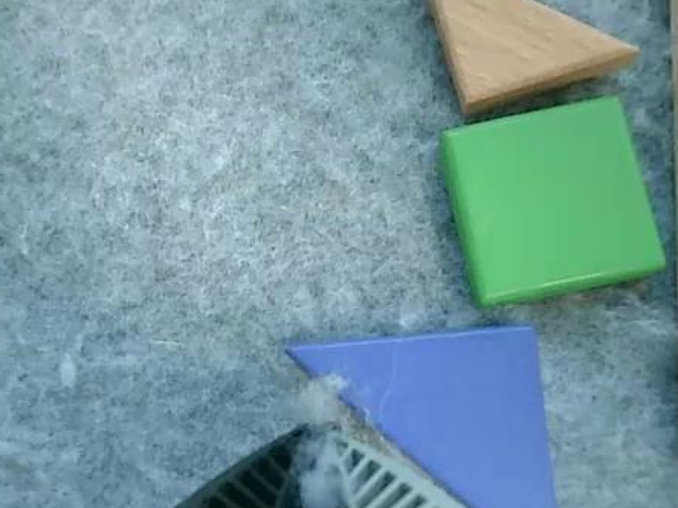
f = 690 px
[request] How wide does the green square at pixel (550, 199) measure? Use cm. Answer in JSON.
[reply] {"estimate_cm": 3.6}
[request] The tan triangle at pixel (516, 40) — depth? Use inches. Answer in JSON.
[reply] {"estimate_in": 5.3}
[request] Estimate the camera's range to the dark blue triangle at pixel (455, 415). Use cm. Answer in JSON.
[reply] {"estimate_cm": 12.7}
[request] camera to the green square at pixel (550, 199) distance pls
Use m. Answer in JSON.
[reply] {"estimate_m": 0.130}
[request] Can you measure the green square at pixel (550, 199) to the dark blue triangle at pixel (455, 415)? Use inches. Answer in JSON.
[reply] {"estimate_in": 1.7}
